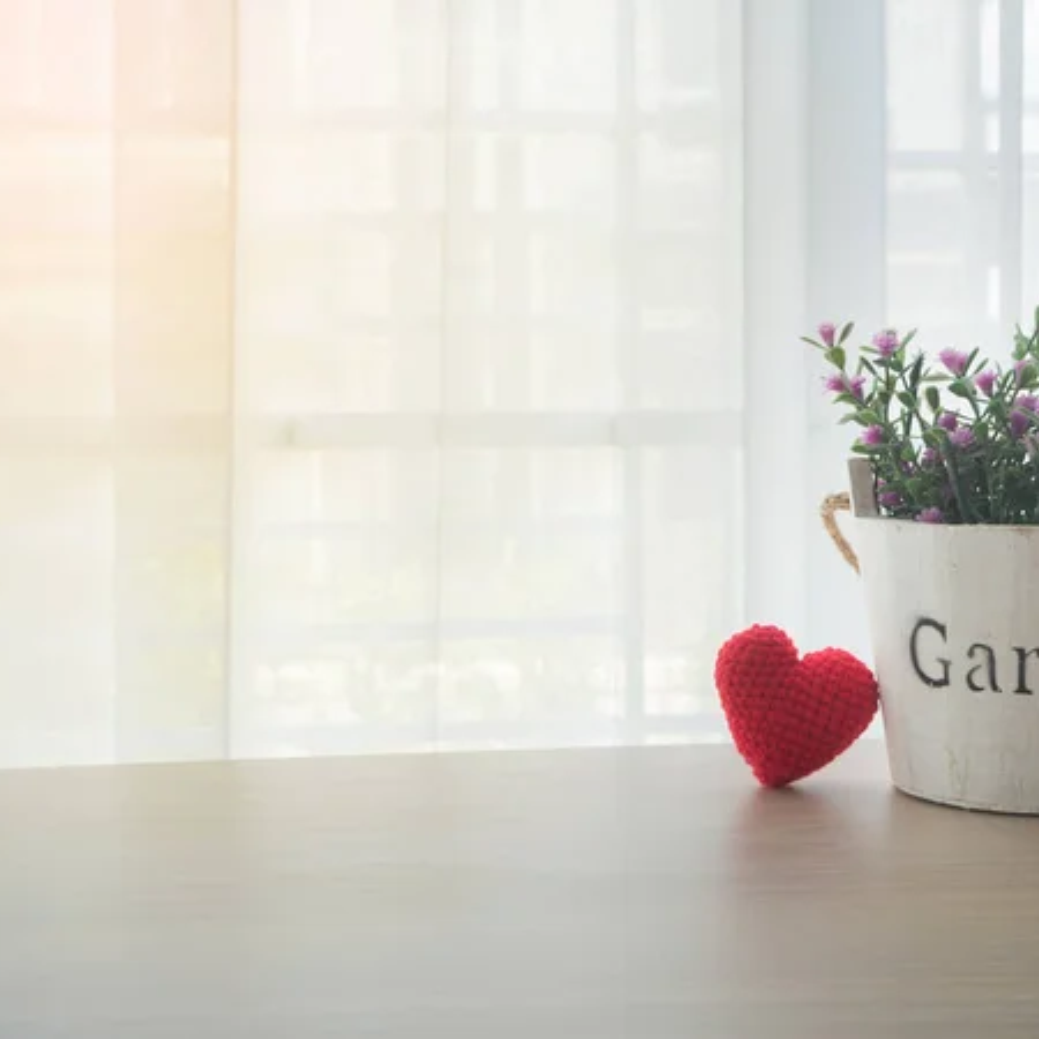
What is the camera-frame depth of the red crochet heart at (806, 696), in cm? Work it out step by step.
Edge pixels: (717, 695), (879, 695)
Real size parallel to the image plane ≈ 8.2 cm
Size in the image = 879 - 717 = 162 px
Focal length ≈ 1580 px
Depth = focal length × real size / size in the image = 1580 × 8.2 / 162 = 80.0 cm
